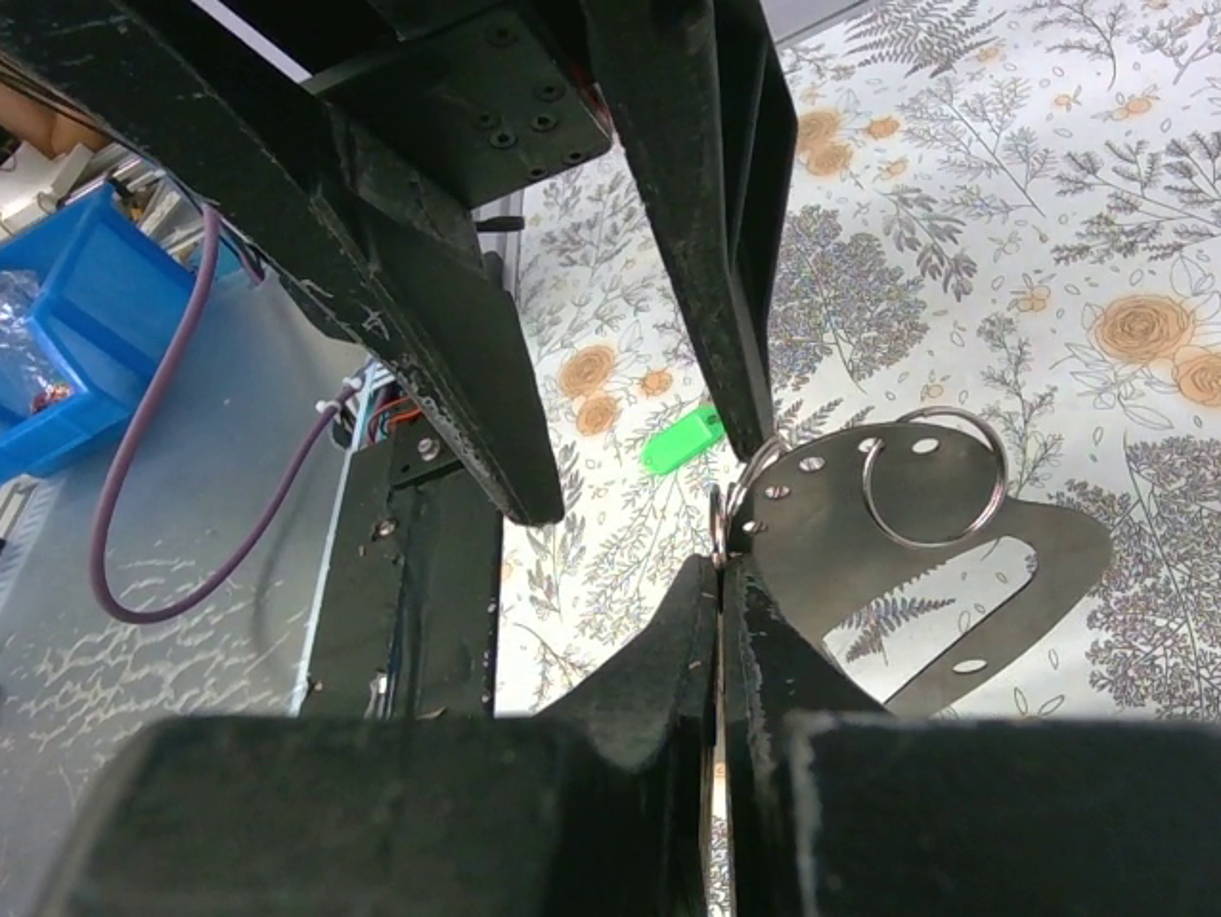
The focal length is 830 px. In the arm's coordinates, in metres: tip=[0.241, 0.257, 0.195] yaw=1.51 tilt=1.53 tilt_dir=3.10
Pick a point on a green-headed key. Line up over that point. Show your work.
Green-headed key: pixel (682, 437)
Where the gripper would land: (938, 826)
Offset right in the image ≈ -0.101 m
Offset up in the image ≈ 0.200 m
Image right, in the arm's axes = (cos(yaw), sin(yaw)) = (cos(1.51), sin(1.51)) = (0.061, 0.998)
Image up, in the arm's axes = (-sin(yaw), cos(yaw)) = (-0.998, 0.061)
Move = offset right * image right + offset up * image up = -0.101 * (0.061, 0.998) + 0.200 * (-0.998, 0.061) = (-0.206, -0.089) m
Goal = tip + move = (0.241, 0.257) + (-0.206, -0.089) = (0.035, 0.168) m
Distance to move = sqrt((-0.206)^2 + (-0.089)^2) = 0.224 m
Lined up before moving (within 0.02 m)? 0.224 >= 0.02, so no
